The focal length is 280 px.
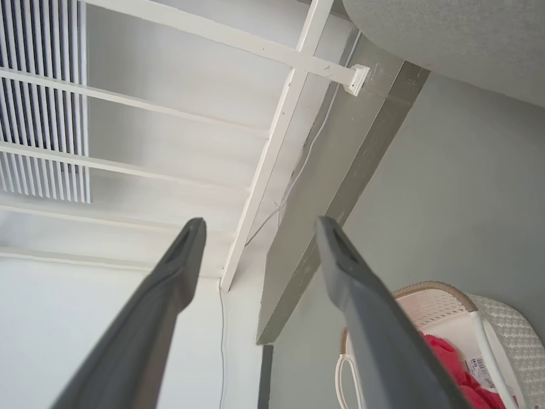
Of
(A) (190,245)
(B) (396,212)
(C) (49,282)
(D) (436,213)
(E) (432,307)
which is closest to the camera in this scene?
(A) (190,245)

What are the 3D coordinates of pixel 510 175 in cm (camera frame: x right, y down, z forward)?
(36.3, -4.5, 44.4)

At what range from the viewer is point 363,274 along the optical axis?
84 millimetres

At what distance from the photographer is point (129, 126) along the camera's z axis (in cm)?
91.8

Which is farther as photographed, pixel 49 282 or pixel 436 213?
pixel 49 282

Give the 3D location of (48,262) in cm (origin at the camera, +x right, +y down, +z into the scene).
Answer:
(-78.4, 20.5, 90.4)

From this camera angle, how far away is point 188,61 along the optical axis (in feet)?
2.778

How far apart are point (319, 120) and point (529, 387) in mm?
807

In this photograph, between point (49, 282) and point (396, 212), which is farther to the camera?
point (49, 282)

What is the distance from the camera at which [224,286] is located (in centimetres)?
108.2

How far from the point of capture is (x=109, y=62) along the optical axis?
0.803 metres

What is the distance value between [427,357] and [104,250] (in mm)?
1111

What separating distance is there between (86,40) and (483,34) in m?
0.750

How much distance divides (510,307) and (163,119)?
97.3 cm

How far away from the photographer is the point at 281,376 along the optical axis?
3.418 feet

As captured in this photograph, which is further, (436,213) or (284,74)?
(284,74)

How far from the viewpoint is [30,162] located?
70.8 cm

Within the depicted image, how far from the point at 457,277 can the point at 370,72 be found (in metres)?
0.507

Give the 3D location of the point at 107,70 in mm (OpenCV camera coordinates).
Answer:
(-511, -416, 812)

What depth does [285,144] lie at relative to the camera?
1055 millimetres

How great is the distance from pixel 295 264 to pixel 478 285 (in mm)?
524

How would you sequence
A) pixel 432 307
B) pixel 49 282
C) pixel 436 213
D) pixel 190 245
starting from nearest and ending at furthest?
pixel 190 245
pixel 432 307
pixel 436 213
pixel 49 282

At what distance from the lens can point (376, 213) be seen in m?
0.715
